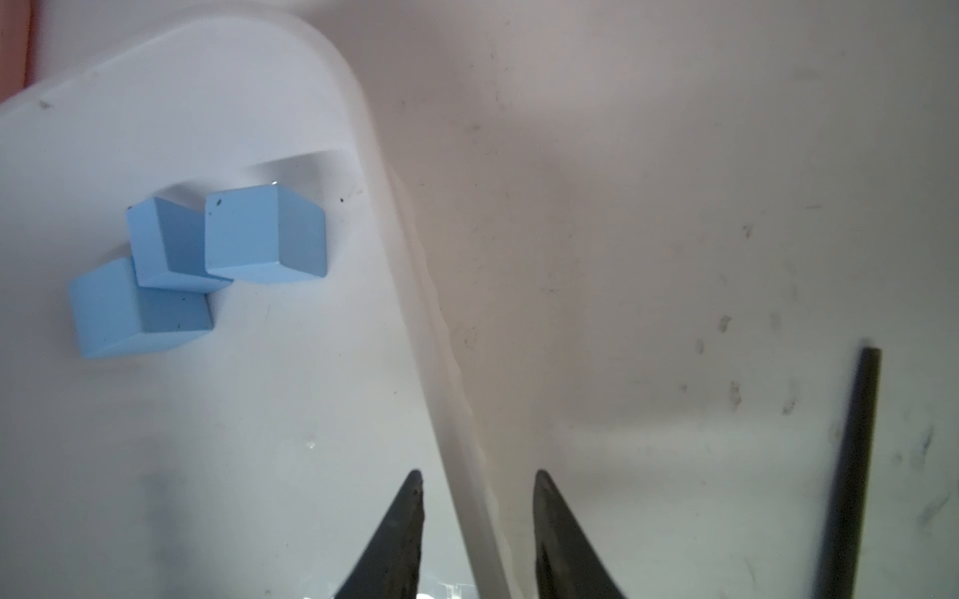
Q1. If the white tray at (205, 468) were shoved to the right across the picture, would it head toward the middle or the edge?
A1. the middle

Q2. Is there more horizontal room between the narrow blue block at (264, 225) and the left edge of the photo than between it and the right edge?
A2. no

Q3. Suppose a fan blew on the white tray at (205, 468) from the side that faces away from the centre of the picture. Which way would it get pushed, right or left?
A3. right

